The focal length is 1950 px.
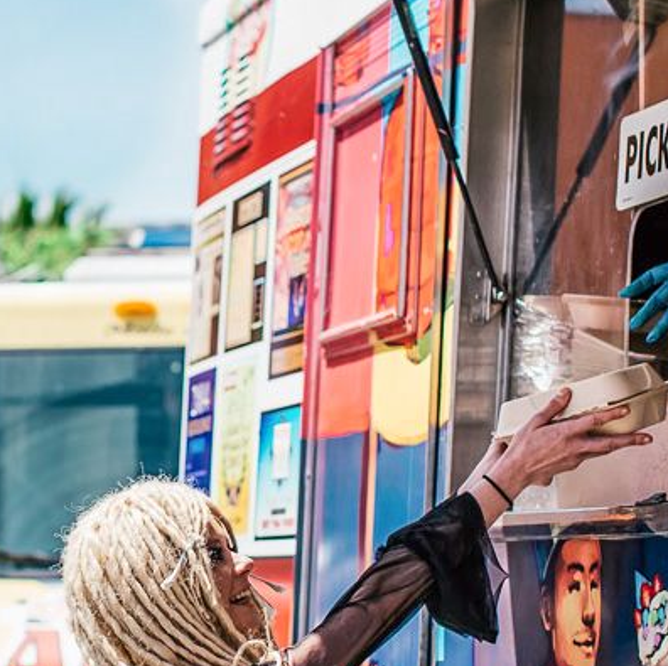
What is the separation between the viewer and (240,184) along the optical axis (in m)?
5.11

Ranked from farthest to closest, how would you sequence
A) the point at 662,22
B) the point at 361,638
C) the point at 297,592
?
the point at 297,592 > the point at 662,22 > the point at 361,638

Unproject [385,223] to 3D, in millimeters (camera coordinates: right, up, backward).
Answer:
(108, 230, -4116)

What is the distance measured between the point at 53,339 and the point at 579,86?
15.1ft

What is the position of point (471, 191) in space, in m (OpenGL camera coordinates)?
(0.26, 0.27, -3.77)

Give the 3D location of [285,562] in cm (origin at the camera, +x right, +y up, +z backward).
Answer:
(-11, -54, -456)

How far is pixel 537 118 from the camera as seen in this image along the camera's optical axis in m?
3.79

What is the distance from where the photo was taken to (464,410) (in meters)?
3.71

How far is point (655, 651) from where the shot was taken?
10.2 ft

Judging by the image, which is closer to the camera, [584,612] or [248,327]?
[584,612]

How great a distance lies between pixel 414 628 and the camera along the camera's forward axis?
3.83 metres

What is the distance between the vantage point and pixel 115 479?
786 cm

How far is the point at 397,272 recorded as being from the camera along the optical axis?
4.01 meters

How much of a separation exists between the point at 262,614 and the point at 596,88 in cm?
128

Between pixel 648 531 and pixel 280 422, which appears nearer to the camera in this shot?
pixel 648 531

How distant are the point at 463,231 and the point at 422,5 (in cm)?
51

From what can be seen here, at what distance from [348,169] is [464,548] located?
1.59 meters

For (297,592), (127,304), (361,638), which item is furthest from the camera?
(127,304)

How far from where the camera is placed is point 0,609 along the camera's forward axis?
7.47 meters

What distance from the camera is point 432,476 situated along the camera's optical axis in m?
3.77

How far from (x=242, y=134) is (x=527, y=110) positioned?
1481 millimetres

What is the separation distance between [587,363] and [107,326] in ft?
15.3

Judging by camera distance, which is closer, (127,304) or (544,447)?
(544,447)
